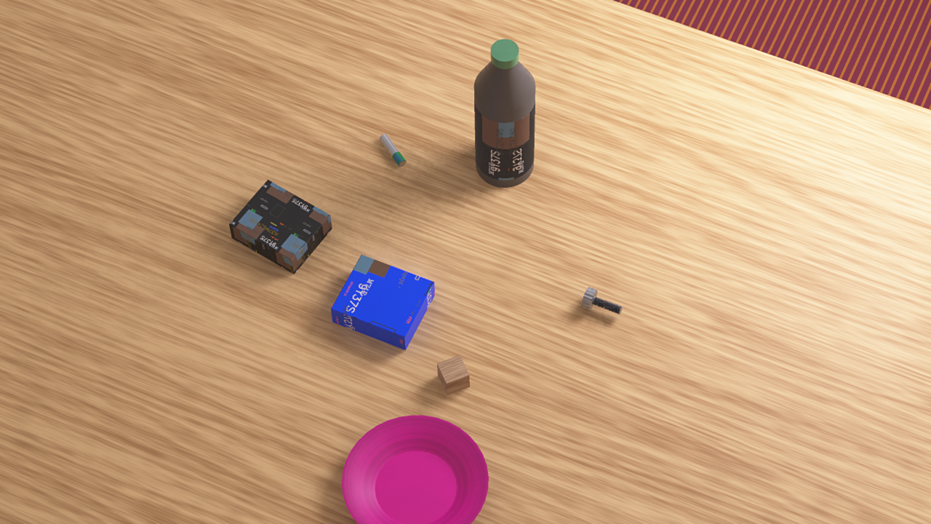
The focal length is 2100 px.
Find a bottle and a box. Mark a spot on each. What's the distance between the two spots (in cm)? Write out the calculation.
Bottle: pixel (505, 118), depth ≈ 225.2 cm
Box: pixel (382, 302), depth ≈ 225.3 cm
Difference in the image plane ≈ 23.7 cm
Depth difference = 225.3 − 225.2 = 0.1 cm
Total distance = √(difference in the image plane² + depth difference²) = √(23.7² + 0.1²) = 23.7 cm
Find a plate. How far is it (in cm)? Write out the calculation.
Pixel: (415, 474)
Edge pixels: (343, 469), (486, 469)
Span in pixels = 486 − 343 = 143 px
Actual span ≈ 14.8 cm
Distance = focal length × actual span / span in pixels = 2100 × 14.8 / 143 = 217.3 cm
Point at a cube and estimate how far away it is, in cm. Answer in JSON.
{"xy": [453, 375], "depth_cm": 220.8}
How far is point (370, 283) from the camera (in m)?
2.266
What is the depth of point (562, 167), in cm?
237.9
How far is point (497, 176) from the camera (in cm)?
234.8
